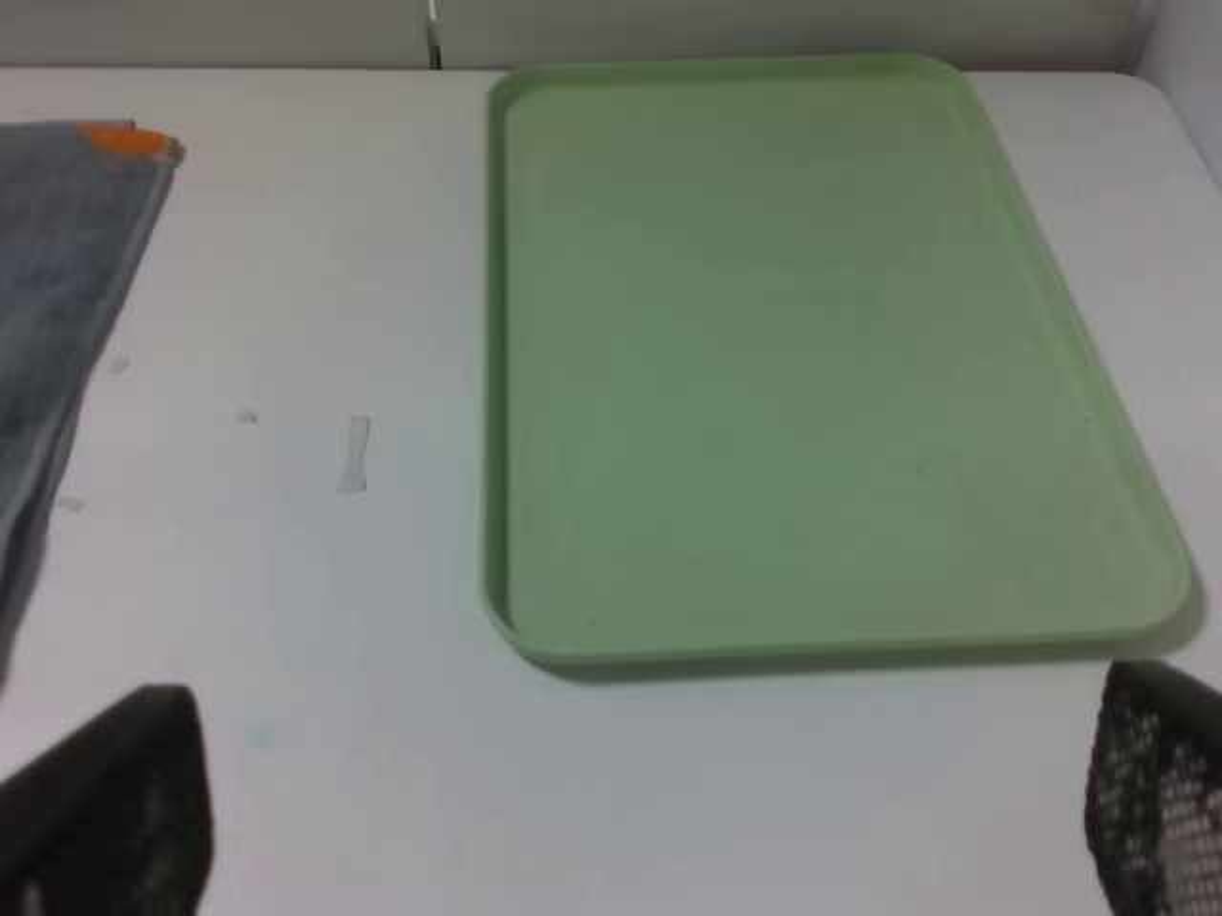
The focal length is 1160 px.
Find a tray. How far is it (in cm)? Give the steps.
Pixel: (804, 409)
Edges: (490, 369), (1089, 342)
Size in the image = sqrt((1089 - 490)^2 + (369 - 342)^2) = 600 px
Real size: about 26.5 cm
Depth = focal length * real size / size in the image = 1160 * 26.5 / 600 = 51.2 cm
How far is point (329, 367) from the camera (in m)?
0.509
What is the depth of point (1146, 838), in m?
0.102
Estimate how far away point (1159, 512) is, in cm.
46.2
